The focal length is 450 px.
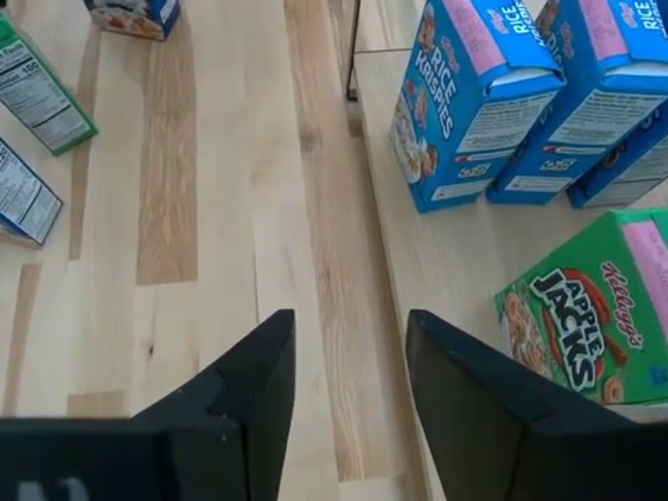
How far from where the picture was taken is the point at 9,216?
0.953 feet

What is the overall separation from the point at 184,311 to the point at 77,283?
85 mm

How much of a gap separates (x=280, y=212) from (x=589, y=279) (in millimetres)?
223

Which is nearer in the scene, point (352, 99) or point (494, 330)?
point (494, 330)

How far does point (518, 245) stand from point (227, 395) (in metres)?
0.280

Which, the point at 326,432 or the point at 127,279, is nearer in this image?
the point at 326,432

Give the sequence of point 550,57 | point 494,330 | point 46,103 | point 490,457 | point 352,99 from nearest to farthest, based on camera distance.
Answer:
1. point 490,457
2. point 550,57
3. point 494,330
4. point 46,103
5. point 352,99

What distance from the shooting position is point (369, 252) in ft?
1.135

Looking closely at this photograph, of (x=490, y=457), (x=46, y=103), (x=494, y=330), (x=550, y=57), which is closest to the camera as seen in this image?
(x=490, y=457)

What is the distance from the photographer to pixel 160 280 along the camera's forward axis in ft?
1.074

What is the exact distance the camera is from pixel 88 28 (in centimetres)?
42.2

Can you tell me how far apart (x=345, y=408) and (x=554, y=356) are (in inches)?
5.38

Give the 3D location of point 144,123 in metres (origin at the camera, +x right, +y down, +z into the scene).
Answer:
(-0.165, -0.111, 0.383)

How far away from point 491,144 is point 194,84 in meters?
0.282

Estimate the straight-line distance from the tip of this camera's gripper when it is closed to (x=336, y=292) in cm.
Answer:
22.3

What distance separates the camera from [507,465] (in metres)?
0.064

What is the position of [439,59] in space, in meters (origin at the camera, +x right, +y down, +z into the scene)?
(0.054, -0.098, 0.235)

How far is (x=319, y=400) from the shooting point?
302 mm

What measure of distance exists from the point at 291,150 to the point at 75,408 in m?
0.250

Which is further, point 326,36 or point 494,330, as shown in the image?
point 326,36

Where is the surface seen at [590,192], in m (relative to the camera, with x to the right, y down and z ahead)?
(0.165, -0.037, 0.299)

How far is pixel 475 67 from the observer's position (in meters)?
0.203

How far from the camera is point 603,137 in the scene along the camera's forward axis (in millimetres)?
242

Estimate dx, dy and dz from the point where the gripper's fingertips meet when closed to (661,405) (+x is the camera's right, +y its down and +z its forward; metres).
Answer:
(0.111, 0.036, 0.055)

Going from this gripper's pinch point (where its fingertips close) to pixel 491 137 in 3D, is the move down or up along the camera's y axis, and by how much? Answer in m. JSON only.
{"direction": "up", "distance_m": 0.076}

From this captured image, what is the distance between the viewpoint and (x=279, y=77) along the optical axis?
1.345ft

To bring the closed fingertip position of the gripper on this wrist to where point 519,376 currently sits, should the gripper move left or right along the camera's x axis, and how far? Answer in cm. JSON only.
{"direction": "right", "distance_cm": 2.5}
